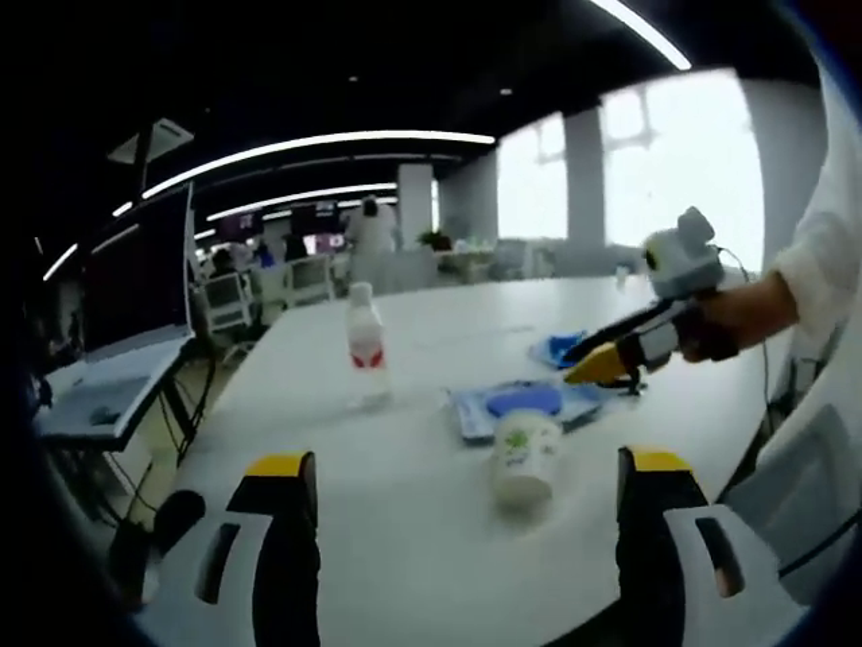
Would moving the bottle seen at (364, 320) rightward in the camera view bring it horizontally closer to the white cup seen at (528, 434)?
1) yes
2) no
1
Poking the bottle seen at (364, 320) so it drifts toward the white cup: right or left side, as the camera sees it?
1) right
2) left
2
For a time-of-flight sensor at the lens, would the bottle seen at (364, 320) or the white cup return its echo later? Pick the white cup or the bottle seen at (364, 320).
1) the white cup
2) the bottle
2
